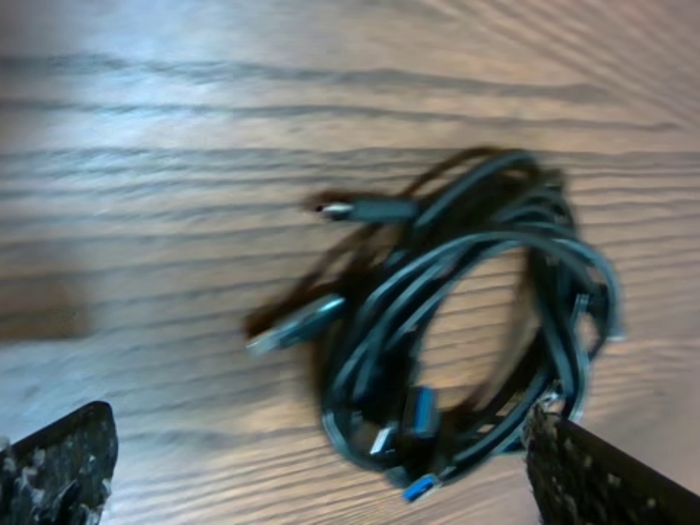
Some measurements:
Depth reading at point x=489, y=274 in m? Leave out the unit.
0.184
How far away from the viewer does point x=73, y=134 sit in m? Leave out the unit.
0.093
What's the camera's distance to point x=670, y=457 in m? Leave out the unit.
0.416
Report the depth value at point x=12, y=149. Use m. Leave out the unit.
0.088
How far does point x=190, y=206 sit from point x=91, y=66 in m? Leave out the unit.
0.035
